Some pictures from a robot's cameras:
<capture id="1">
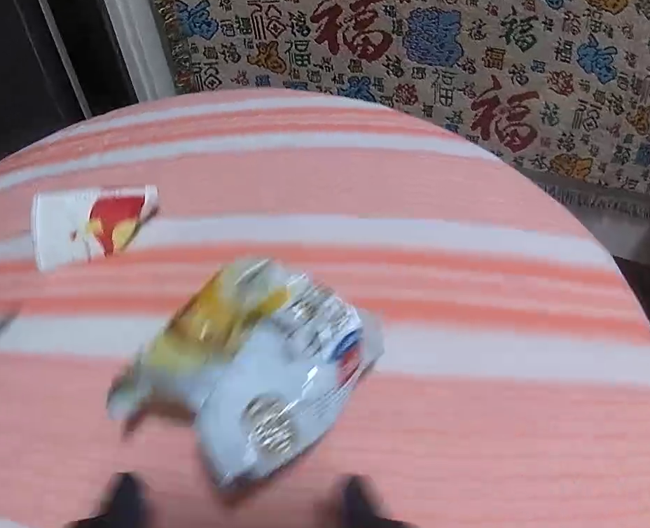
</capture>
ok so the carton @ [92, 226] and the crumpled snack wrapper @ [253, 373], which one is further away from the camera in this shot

The carton

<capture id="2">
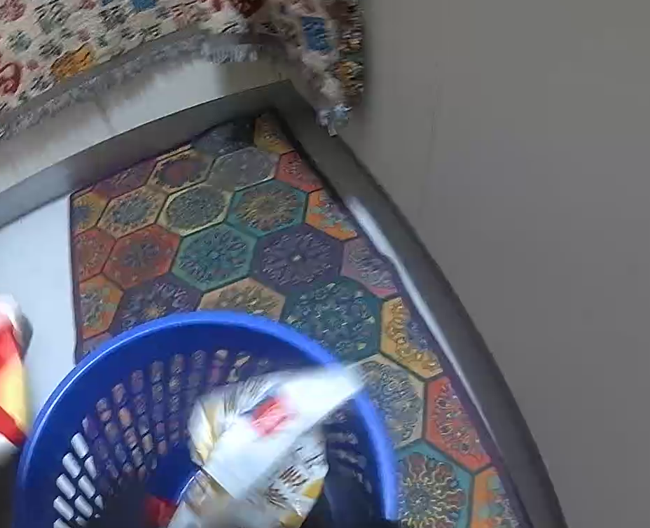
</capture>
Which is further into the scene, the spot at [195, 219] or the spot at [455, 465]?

The spot at [195, 219]

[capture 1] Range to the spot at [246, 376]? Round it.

~11 centimetres

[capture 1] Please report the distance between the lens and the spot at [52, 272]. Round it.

~20 centimetres

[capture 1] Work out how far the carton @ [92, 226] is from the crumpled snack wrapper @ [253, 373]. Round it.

~15 centimetres

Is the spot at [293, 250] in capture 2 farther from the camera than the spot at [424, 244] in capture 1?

Yep

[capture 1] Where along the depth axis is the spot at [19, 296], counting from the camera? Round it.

~19 centimetres

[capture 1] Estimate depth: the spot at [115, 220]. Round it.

~21 centimetres

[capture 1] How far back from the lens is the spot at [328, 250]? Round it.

~20 centimetres

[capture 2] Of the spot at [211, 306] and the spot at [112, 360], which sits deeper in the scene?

The spot at [211, 306]

